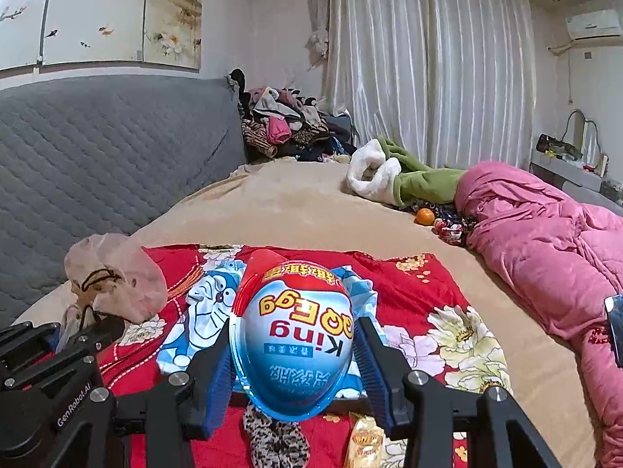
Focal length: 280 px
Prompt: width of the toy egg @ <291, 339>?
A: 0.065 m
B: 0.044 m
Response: B

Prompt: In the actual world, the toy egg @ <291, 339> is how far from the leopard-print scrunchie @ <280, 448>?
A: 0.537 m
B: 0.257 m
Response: B

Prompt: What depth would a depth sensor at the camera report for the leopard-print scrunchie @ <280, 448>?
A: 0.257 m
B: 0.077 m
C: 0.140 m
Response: A

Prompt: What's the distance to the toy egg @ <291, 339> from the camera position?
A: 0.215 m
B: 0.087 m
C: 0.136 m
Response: B

